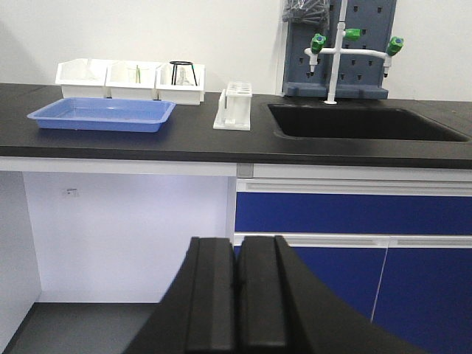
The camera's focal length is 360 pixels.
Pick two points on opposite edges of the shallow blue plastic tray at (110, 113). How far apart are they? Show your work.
Physical size ≈ 33.5 cm
Edge pixels: (35, 111), (168, 116)
Size in the image = √((168 − 35)² + (116 − 111)²) = 133 px
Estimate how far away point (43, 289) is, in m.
1.34
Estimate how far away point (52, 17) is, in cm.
138.3
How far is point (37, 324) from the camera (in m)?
1.27
